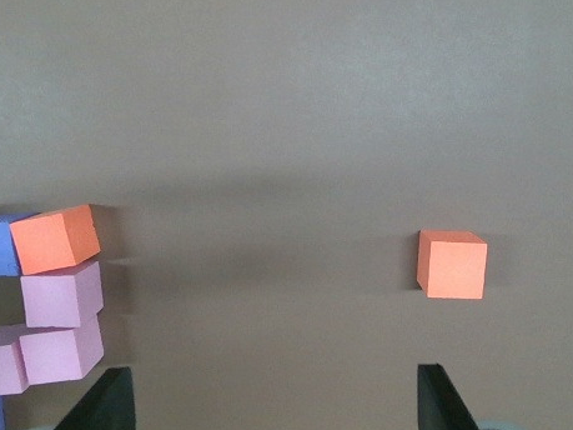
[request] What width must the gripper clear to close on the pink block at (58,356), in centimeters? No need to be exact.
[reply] Looks like 6 centimeters.
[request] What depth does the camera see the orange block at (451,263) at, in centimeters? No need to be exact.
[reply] It's roughly 51 centimeters from the lens.
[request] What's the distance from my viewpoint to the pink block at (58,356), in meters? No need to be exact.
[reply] It's roughly 0.54 meters from the lens.
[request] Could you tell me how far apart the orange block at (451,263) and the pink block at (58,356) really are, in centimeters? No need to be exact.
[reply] I get 45 centimeters.
